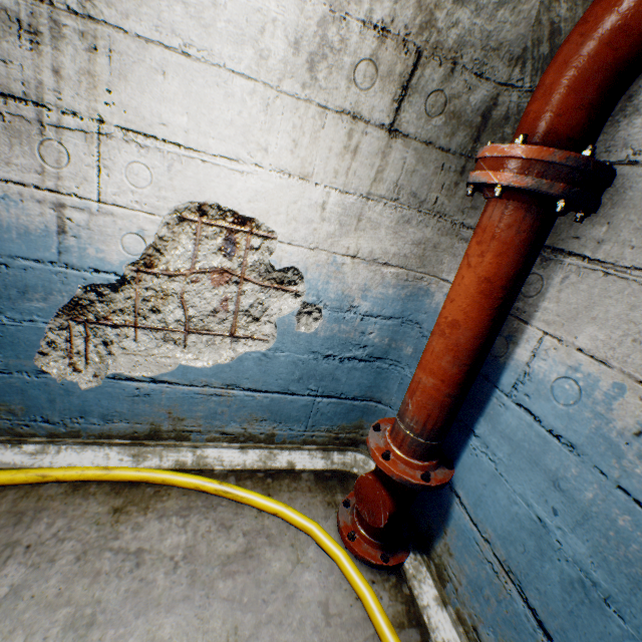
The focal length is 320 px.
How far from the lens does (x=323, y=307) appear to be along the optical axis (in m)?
1.96

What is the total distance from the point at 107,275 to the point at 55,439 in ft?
3.64

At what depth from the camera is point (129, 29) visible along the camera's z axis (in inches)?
49.6

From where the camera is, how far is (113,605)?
4.71ft

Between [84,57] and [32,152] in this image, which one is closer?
[84,57]

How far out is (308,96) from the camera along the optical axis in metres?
1.48

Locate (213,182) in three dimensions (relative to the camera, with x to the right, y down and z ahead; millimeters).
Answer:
(-523, -674, 1557)

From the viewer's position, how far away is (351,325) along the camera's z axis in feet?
6.77

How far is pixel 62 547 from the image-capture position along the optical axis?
158cm

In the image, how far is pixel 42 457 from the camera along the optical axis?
1.89m

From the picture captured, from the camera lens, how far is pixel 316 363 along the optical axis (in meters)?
2.12

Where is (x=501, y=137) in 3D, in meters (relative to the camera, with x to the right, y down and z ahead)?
(0.93, -0.95, 1.66)

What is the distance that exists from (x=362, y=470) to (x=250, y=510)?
0.88 meters

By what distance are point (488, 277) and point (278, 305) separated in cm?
110

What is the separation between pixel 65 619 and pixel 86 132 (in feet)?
6.79

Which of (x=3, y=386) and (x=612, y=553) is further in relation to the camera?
(x=3, y=386)

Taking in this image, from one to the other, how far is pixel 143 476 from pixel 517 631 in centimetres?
202

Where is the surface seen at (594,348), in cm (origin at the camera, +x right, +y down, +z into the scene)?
(101, 10, 119)

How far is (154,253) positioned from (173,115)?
63 cm

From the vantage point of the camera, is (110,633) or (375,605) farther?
(375,605)

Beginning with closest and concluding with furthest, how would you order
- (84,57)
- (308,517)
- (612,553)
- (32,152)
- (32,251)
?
(612,553) → (84,57) → (32,152) → (32,251) → (308,517)

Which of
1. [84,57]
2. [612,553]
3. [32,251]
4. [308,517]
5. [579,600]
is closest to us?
[612,553]

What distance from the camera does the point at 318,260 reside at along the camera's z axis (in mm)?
1835
